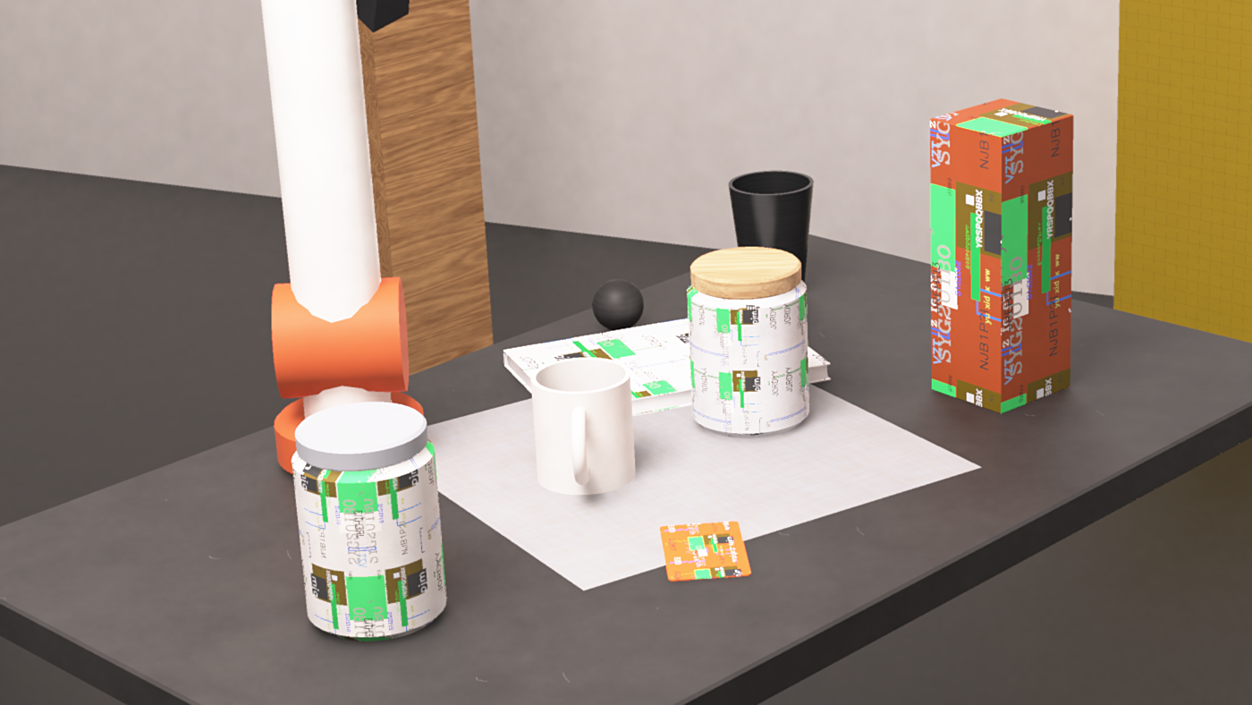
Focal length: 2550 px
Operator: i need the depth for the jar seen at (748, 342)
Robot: 1.85 m
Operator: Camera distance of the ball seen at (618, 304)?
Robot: 2.09 m
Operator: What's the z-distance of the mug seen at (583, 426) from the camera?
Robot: 1.75 m
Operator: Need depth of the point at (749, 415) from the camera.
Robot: 1.87 m
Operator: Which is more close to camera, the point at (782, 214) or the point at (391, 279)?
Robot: The point at (391, 279)
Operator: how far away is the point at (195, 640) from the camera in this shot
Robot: 1.61 m
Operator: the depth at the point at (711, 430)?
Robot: 1.89 m
